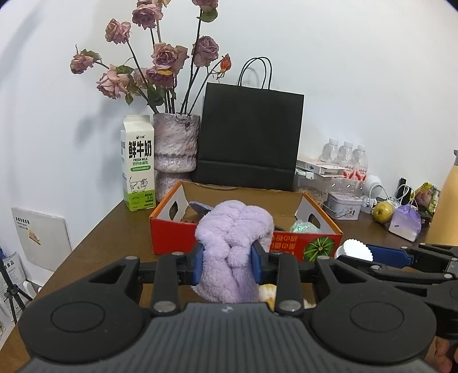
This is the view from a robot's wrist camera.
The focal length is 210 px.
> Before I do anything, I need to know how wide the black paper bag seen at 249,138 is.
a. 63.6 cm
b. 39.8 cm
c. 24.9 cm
c. 24.9 cm
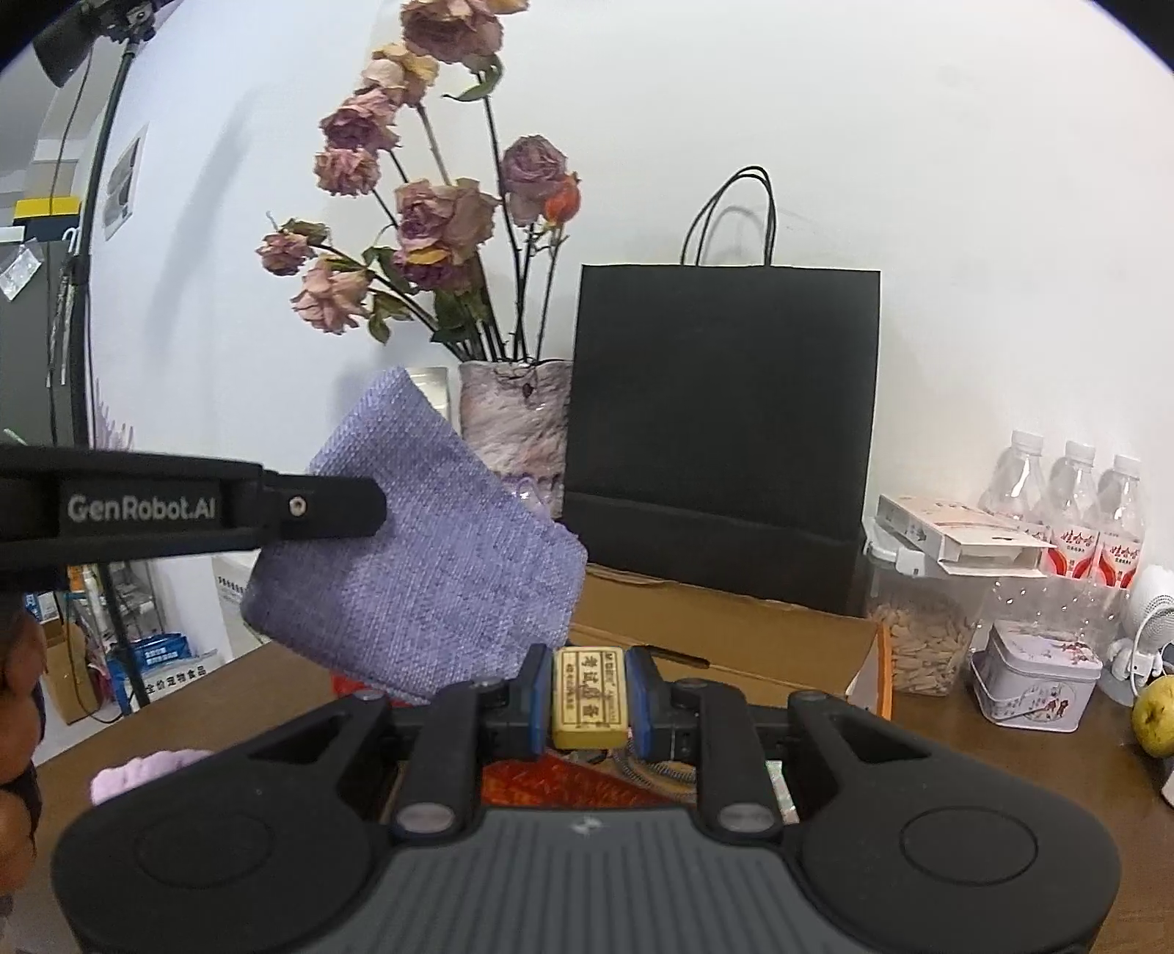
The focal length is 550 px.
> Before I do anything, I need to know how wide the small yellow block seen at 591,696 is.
1.5 cm.
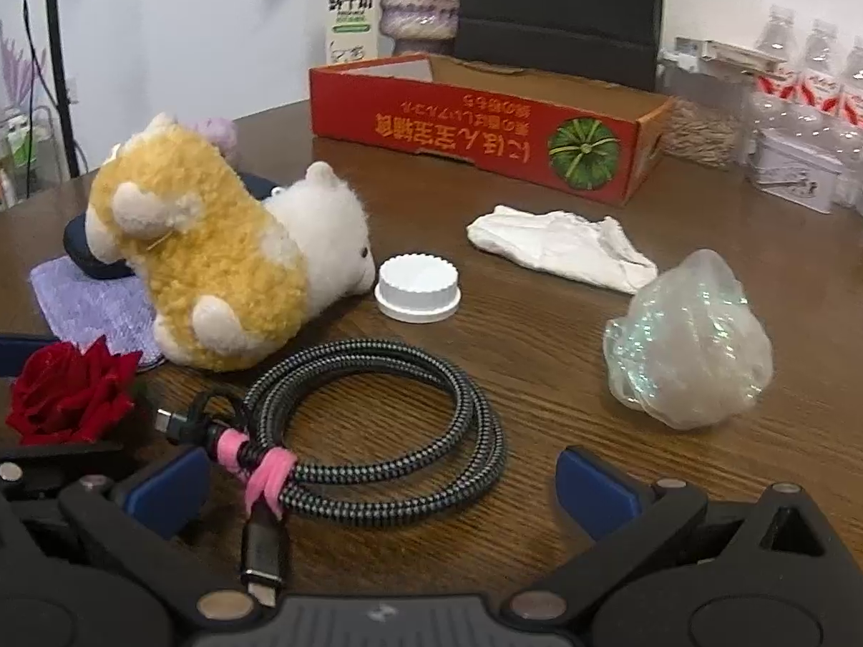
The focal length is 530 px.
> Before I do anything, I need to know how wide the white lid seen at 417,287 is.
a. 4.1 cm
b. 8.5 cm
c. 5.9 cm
a. 4.1 cm
